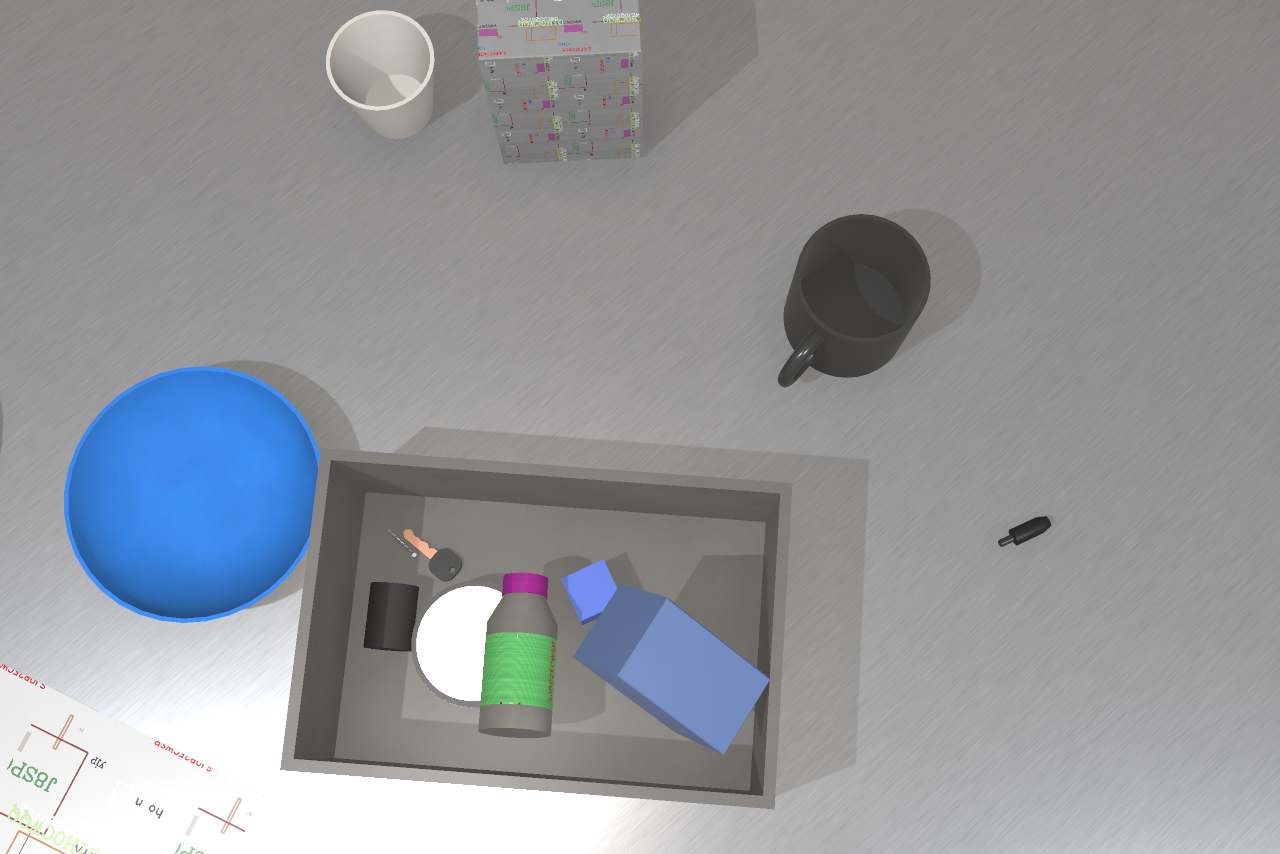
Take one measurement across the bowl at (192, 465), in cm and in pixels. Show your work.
True size ≈ 17.7 cm
Opposite edges: (173, 621), (205, 366)
Size in the image = √((205 − 173)² + (621 − 366)²) = 257 px
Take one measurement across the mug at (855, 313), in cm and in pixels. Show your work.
True size ≈ 11.6 cm
Opposite edges: (850, 376), (864, 214)
Size in the image = √((864 − 850)² + (376 − 214)²) = 163 px
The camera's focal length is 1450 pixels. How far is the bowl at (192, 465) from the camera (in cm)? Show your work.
Distance = focal length × true size ÷ size in the image = 1450 × 17.7 ÷ 257 = 99.9 cm
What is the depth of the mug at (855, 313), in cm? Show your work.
Distance = focal length × true size ÷ size in the image = 1450 × 11.6 ÷ 163 = 103.2 cm
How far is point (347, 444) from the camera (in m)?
1.047
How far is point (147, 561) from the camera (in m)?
1.018
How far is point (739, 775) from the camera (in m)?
0.992
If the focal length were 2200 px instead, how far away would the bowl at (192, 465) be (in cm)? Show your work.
Distance = focal length × true size ÷ size in the image = 2200 × 17.7 ÷ 257 = 151.5 cm
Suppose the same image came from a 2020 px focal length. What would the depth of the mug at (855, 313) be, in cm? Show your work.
Distance = focal length × true size ÷ size in the image = 2020 × 11.6 ÷ 163 = 143.8 cm
